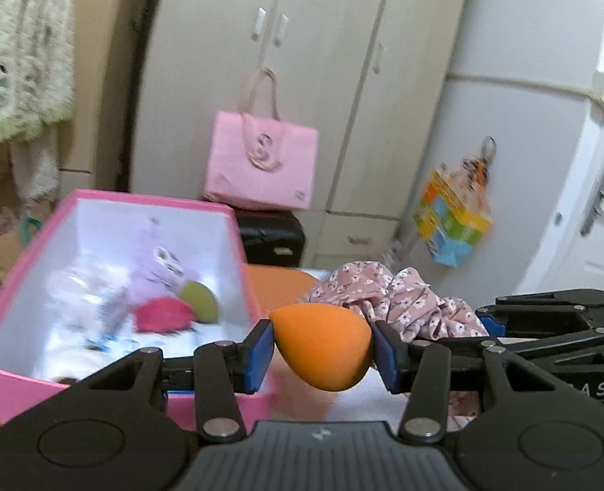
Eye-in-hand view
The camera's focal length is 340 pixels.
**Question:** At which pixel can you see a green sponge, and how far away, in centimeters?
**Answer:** column 198, row 301, 35.5 centimetres

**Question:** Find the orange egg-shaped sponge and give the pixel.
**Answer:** column 323, row 352

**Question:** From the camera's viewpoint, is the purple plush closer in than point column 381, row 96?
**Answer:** yep

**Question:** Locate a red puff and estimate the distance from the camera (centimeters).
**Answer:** column 163, row 315, 31.0 centimetres

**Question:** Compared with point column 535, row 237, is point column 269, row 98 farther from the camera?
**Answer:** yep

